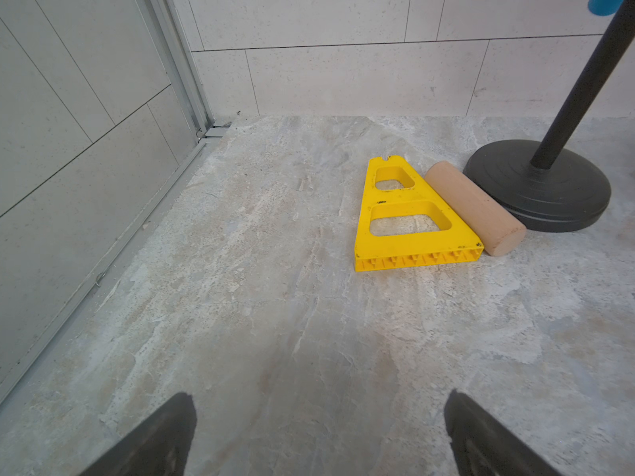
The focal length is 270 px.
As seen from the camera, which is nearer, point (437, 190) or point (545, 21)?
point (437, 190)

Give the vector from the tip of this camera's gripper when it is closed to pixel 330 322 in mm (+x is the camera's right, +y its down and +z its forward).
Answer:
(8, -1, 85)

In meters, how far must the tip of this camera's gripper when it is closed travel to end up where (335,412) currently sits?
0.063

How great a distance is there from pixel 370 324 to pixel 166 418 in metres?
0.126

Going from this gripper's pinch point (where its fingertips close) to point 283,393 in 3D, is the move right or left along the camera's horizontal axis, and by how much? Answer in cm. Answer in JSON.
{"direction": "left", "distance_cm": 2.1}

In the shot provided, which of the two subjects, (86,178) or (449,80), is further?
(449,80)

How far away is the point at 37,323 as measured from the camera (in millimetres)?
235

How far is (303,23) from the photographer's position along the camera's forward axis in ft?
1.060

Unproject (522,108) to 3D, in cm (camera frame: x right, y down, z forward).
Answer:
(25.6, -15.0, 33.4)

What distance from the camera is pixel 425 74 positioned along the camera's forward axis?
1.100 ft

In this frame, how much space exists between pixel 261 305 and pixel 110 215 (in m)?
0.224

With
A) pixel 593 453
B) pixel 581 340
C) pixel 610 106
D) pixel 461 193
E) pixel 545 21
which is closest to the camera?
pixel 593 453

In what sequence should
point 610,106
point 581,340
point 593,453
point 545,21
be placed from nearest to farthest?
1. point 593,453
2. point 581,340
3. point 545,21
4. point 610,106

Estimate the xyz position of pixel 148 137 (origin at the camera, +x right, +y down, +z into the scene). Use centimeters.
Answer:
(-20.8, -11.5, 33.6)

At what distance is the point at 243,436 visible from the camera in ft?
0.460

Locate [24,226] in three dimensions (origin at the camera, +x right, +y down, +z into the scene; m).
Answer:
(-0.245, -0.009, 0.226)

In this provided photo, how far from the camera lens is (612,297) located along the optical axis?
171 millimetres

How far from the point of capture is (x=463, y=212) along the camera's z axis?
0.698ft

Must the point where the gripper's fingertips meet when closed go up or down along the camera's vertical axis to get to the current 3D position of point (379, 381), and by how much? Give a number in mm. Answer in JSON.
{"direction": "down", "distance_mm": 24}

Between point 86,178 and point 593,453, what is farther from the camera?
point 86,178

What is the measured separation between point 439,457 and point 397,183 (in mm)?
208

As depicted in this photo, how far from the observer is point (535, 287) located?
181 mm

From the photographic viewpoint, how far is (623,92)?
0.308 metres

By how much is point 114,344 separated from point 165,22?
14.20 inches

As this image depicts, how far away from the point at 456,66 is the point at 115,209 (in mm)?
425

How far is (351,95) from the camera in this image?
1.200 ft

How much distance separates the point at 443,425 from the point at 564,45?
39.2 centimetres
